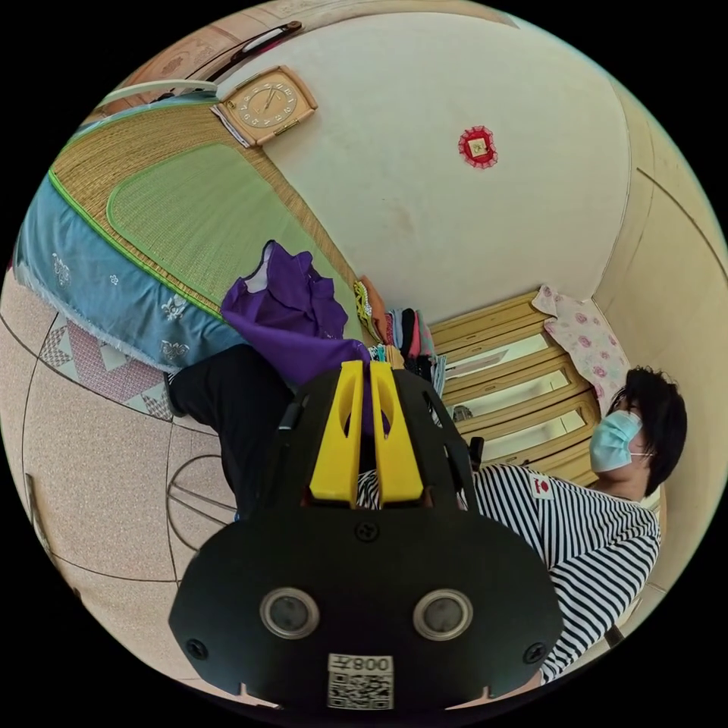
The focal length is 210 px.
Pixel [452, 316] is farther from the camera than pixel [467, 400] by 14 in.
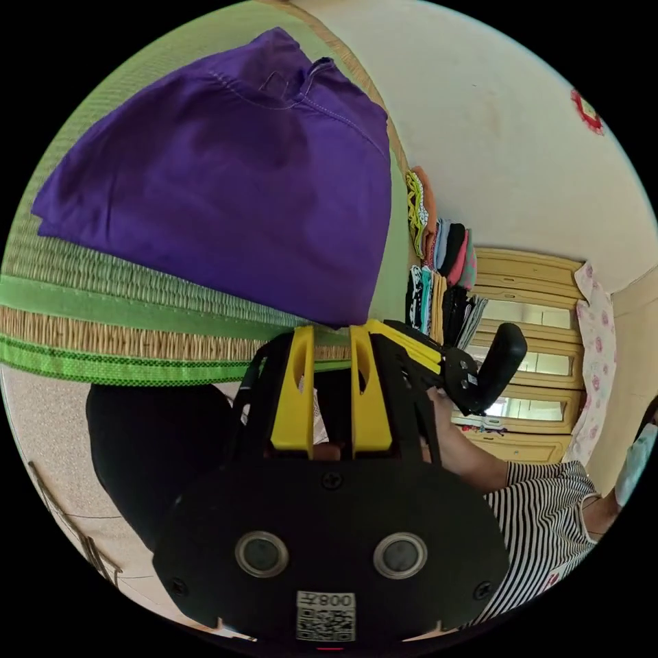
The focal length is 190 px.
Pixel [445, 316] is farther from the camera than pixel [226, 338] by 37 in.
